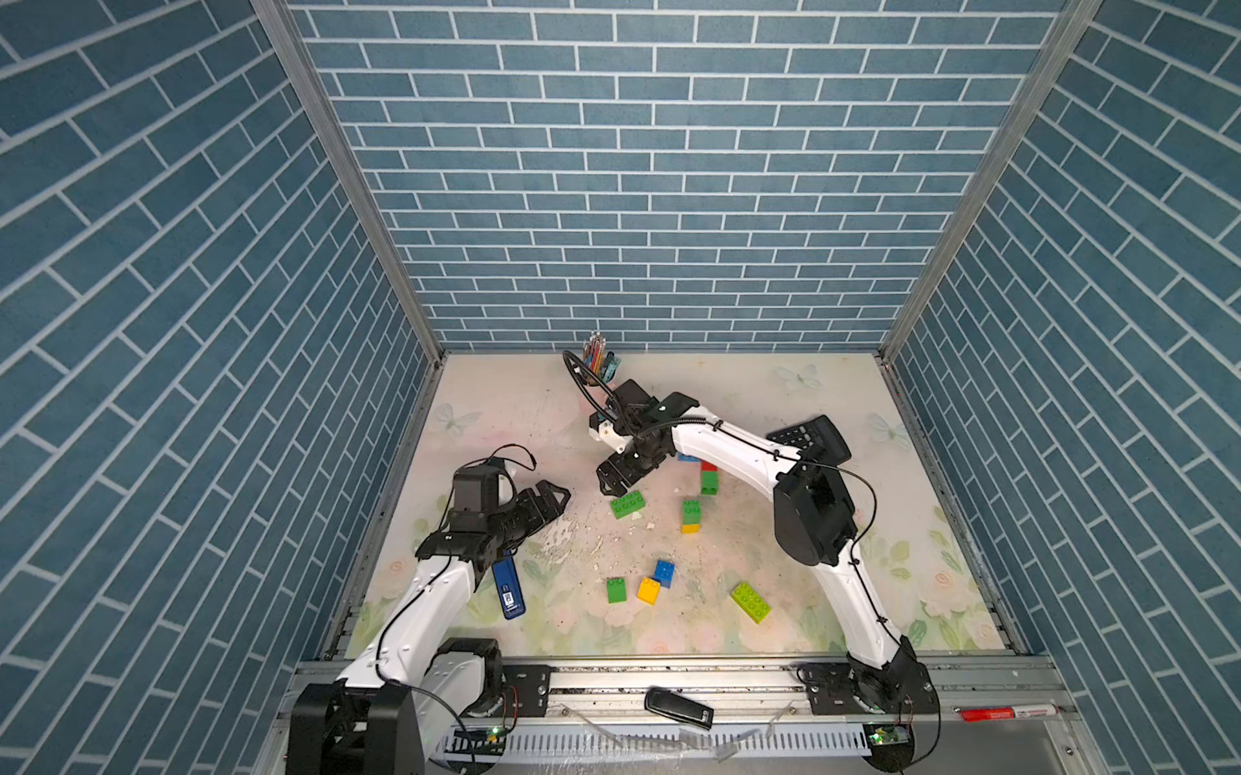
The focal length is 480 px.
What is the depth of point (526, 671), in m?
0.763
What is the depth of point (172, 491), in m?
0.566
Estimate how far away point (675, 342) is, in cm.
125.5
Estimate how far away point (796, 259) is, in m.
1.061
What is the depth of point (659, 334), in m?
1.231
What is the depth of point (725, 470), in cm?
65.2
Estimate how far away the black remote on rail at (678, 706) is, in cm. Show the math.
Opposite edges: (644, 694), (713, 719)
Real span ≈ 10.6 cm
Apparent span = √((713 − 644)² + (719 − 694)²) = 73 px
Depth = focal length × real span / apparent span = 480 × 10.6 / 73 = 69.7 cm
